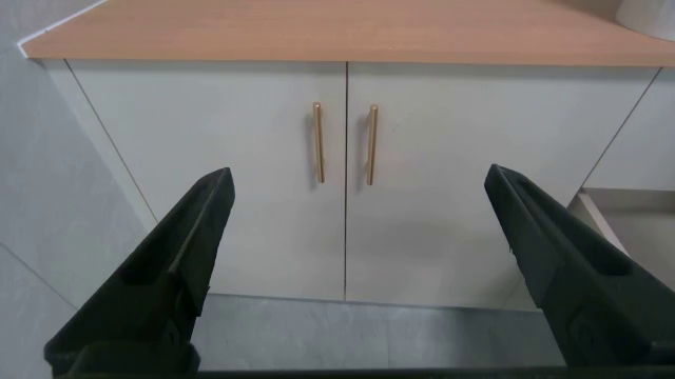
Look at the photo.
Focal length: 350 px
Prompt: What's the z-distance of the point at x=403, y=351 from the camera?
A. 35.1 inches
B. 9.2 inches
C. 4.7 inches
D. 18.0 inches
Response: A

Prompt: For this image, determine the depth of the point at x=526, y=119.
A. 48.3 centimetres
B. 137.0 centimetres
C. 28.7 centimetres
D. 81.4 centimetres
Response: A

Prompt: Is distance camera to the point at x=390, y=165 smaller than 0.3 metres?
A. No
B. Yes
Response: A

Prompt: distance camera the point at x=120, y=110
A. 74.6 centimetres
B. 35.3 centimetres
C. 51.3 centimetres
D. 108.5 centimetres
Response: C

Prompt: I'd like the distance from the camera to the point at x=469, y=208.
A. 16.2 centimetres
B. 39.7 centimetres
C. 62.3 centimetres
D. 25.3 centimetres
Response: C

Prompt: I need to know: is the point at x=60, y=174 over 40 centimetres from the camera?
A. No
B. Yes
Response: B

